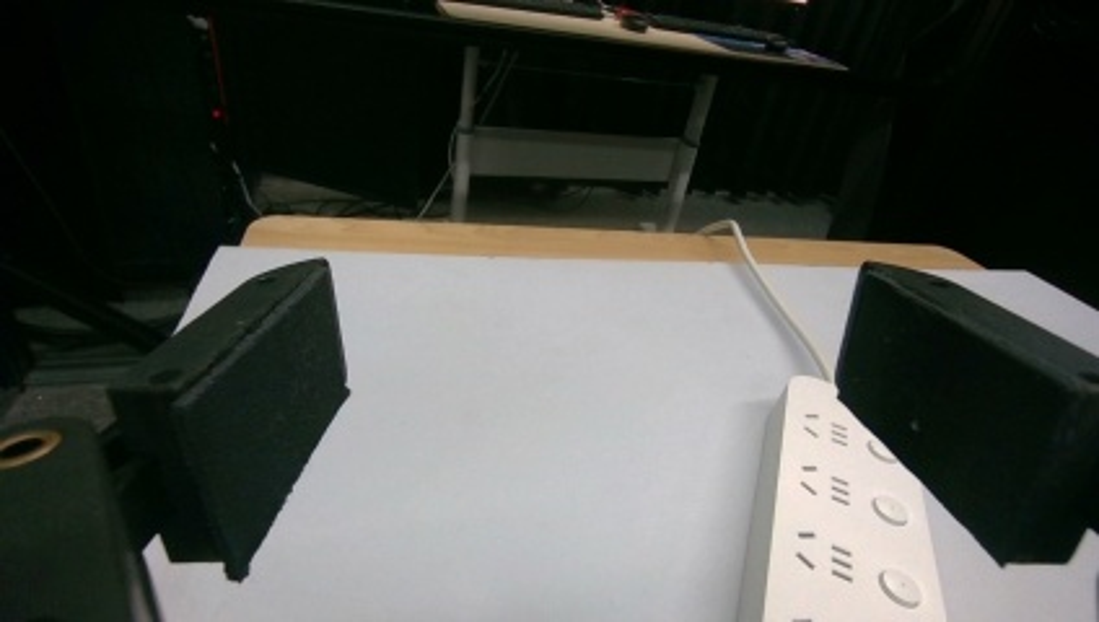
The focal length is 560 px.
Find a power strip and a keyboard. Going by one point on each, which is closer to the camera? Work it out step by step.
Power strip: pixel (841, 553), depth: about 23.5 cm
Keyboard: pixel (773, 45), depth: about 147.7 cm
Compare the depths: 23.5 < 147.7
Closer to the camera: power strip
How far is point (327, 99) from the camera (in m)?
1.82
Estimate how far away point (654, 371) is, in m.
0.37
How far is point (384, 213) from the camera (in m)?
2.05
